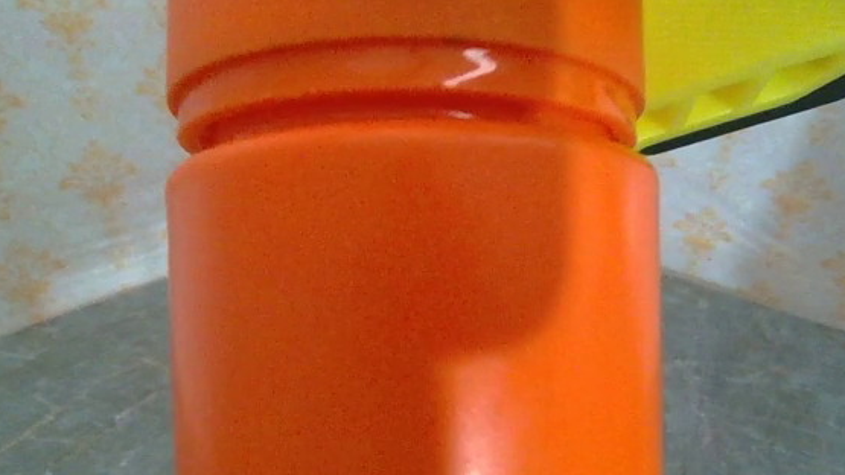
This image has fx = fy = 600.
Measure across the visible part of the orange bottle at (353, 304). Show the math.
Actual size ~ 4.7 cm
Edge pixels: (172, 307), (656, 301)
Size in pixels = sqrt((656 - 172)**2 + (307 - 301)**2) = 484 px
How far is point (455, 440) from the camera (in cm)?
4.9
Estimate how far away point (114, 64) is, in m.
0.454
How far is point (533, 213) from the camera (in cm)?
5.0
